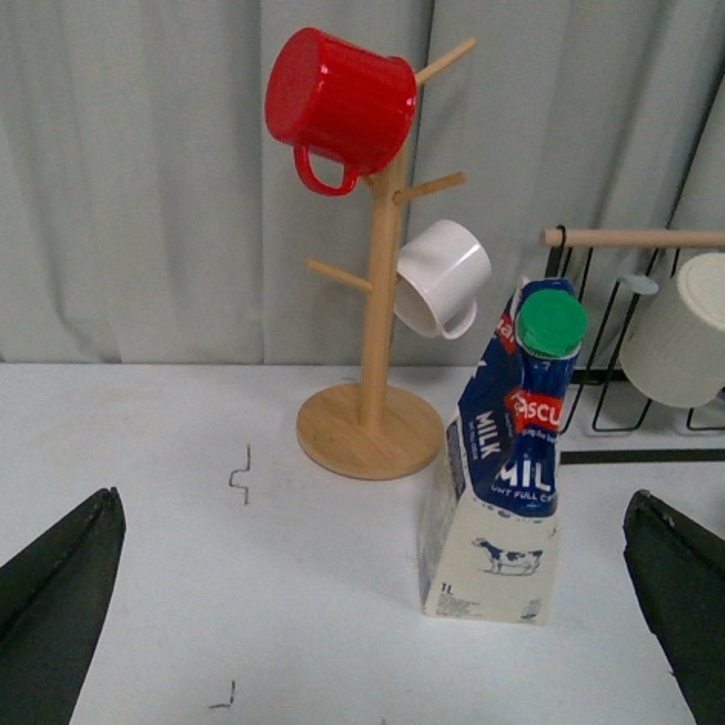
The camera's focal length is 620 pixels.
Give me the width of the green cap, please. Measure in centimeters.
3.0 centimetres
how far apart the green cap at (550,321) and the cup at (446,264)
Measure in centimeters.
18.6 centimetres
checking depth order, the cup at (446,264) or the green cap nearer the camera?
The green cap
